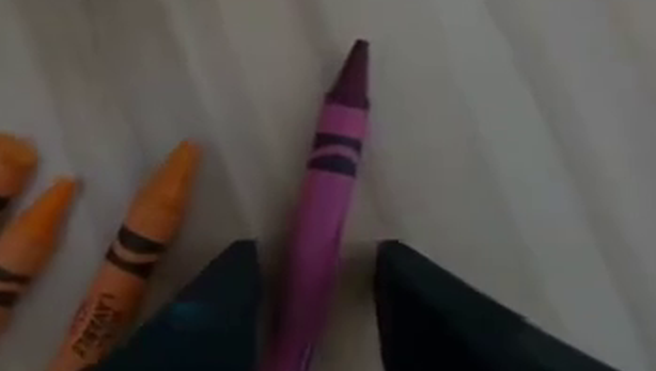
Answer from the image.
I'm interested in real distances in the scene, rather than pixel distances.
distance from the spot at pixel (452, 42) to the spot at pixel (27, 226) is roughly 7.6 cm
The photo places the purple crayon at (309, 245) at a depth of 9.7 cm.
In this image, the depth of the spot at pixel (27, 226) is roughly 9.3 cm.
